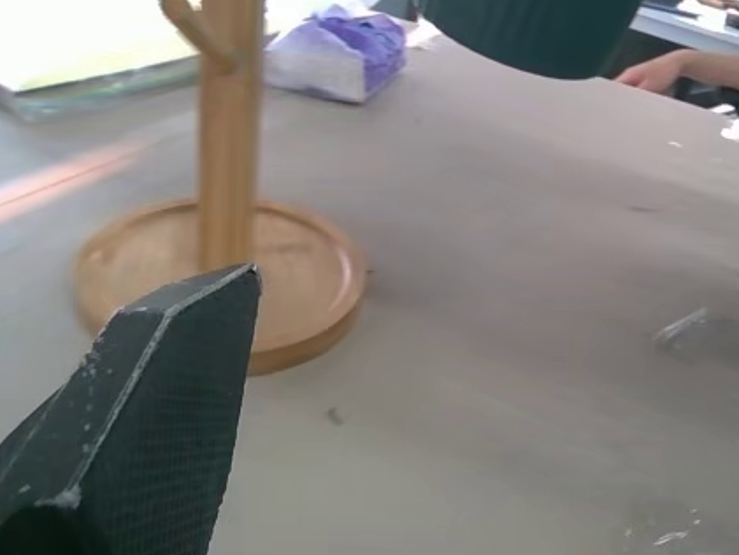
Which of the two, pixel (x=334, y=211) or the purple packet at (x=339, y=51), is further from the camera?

purple packet at (x=339, y=51)

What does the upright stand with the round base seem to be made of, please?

It seems to be made of light brown wood.

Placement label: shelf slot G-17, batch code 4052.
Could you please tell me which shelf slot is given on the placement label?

G-17

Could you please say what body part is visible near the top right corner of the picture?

A person's hand and forearm

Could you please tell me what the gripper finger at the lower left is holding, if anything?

The gripper finger in view does not appear to be holding anything.

